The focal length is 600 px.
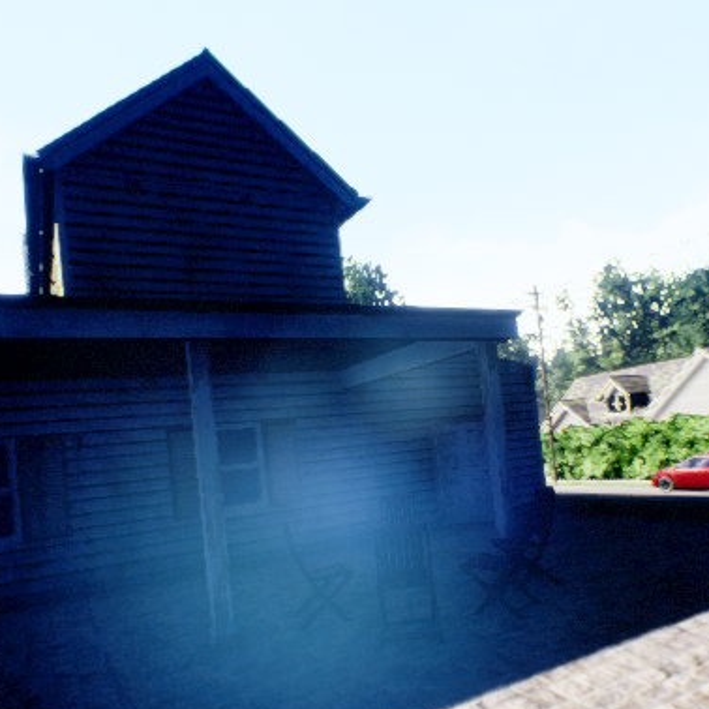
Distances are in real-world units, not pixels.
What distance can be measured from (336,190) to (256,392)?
438cm

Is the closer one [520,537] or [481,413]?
[520,537]

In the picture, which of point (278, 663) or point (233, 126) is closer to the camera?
point (278, 663)

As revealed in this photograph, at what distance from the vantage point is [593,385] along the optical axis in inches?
2062

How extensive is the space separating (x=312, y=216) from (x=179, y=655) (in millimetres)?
9132

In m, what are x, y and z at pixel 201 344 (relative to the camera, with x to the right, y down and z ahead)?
(-1.58, -0.07, 6.36)

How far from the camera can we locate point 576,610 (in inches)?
227

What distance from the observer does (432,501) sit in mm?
12794

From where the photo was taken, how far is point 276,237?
12.3 metres

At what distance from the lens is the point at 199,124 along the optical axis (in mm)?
12027

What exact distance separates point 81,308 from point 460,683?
179 inches

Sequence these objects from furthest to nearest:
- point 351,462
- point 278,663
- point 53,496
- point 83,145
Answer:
point 351,462 > point 83,145 > point 53,496 > point 278,663

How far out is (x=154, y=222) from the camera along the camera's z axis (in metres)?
11.3

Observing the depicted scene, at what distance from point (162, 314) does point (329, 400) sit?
6.48 m

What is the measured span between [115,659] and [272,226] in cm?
859

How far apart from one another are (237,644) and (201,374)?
9.20ft

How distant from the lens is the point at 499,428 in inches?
313

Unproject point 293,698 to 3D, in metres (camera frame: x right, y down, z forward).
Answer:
(-0.47, 2.66, 4.34)

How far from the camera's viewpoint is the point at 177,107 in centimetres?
1188

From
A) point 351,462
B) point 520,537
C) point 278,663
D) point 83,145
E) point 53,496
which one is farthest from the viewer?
point 351,462

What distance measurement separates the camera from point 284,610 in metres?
7.02

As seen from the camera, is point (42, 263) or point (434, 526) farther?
point (42, 263)

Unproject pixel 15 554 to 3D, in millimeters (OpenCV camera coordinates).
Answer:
(-5258, 3132, 9197)
